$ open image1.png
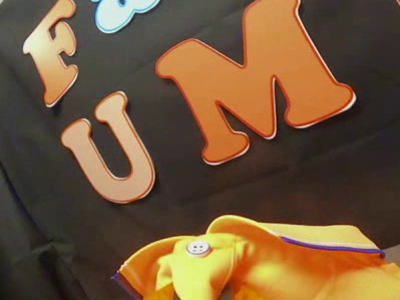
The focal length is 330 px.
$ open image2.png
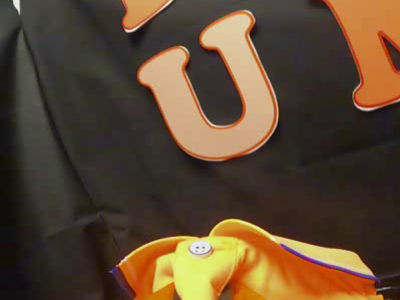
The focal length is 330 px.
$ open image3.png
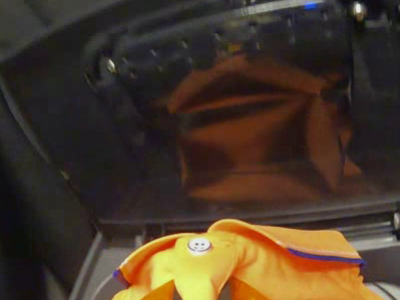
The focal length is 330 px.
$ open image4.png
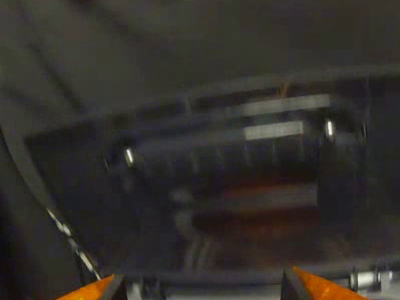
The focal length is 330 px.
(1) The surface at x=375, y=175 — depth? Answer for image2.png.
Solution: ~60.8 cm
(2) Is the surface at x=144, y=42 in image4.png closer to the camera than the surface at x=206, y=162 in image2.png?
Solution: yes
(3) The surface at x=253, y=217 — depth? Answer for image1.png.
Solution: ~80.4 cm
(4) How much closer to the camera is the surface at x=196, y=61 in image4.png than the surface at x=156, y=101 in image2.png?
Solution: 24.8 cm
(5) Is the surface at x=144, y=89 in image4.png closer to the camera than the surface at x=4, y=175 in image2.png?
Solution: yes
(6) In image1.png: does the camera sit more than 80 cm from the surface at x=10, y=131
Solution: yes
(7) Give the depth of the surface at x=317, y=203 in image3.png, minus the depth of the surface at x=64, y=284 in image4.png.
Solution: -52.9 cm
